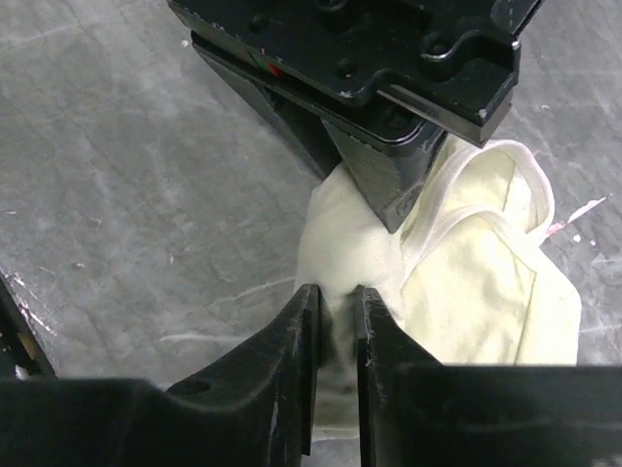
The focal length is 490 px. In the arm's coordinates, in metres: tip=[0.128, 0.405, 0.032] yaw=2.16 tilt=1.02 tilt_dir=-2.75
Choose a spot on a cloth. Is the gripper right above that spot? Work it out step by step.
Cloth: pixel (478, 295)
Spot straight below the gripper: (339, 298)
Offset right in the picture ≈ 0.057 m
Offset up in the picture ≈ 0.000 m
Picture right, in the arm's axes = (cos(yaw), sin(yaw)) = (cos(2.16), sin(2.16)) = (-0.556, 0.831)
Picture up, in the arm's axes = (-sin(yaw), cos(yaw)) = (-0.831, -0.556)
Move = offset right · picture right + offset up · picture up = 0.057 · (-0.556, 0.831) + 0.000 · (-0.831, -0.556) = (-0.032, 0.047) m
Goal = tip + move = (0.128, 0.405) + (-0.032, 0.047) = (0.096, 0.452) m
Distance to move = √((-0.032)² + 0.047²) = 0.057 m
Lined up (within 0.02 m)? 0.057 ≥ 0.02, so no
